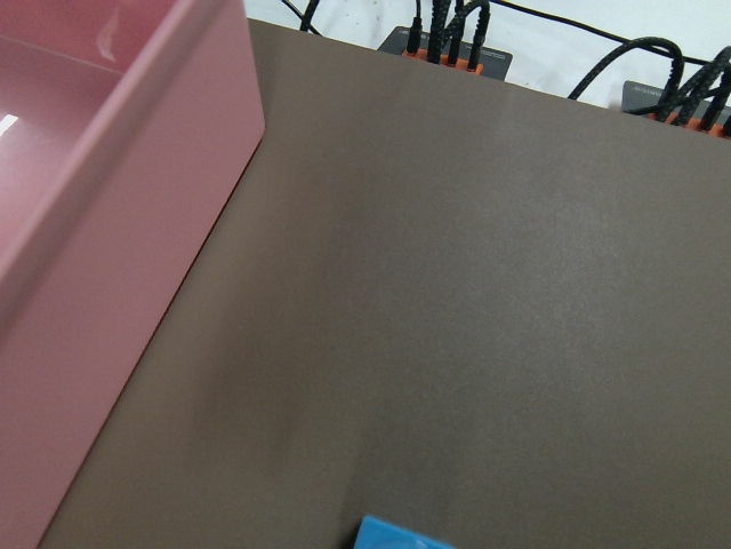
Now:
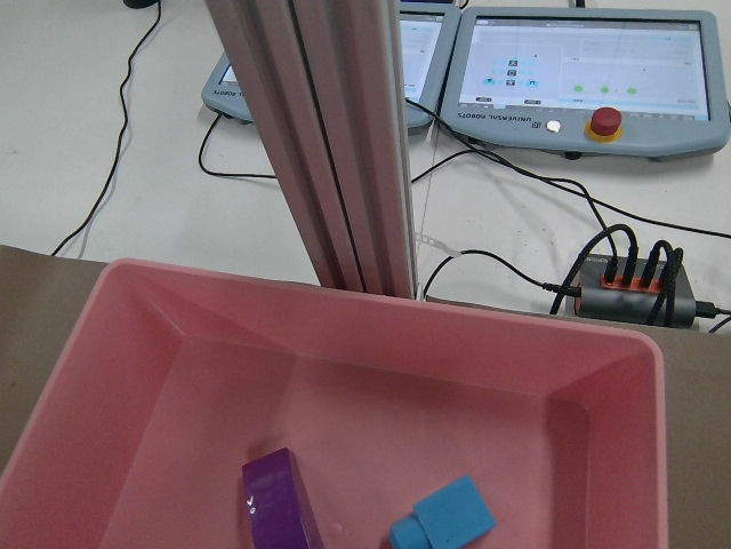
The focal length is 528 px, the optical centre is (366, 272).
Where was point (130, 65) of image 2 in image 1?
out of view
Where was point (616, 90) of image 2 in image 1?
out of view
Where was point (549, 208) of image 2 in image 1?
out of view
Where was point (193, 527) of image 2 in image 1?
out of view
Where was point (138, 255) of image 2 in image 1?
out of view
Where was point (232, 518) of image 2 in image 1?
out of view
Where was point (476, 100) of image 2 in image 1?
out of view
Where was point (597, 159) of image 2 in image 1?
out of view
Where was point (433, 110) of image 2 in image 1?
out of view
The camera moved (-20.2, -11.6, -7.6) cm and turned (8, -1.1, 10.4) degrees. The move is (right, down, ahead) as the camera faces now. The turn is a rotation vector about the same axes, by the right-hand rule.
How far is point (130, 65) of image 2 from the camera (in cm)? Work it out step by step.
Match in image 1: out of view, so can't triangulate
Estimated depth ≈ 77.3 cm
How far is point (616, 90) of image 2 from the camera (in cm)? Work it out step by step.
Match in image 1: out of view, so can't triangulate
Estimated depth ≈ 58.9 cm
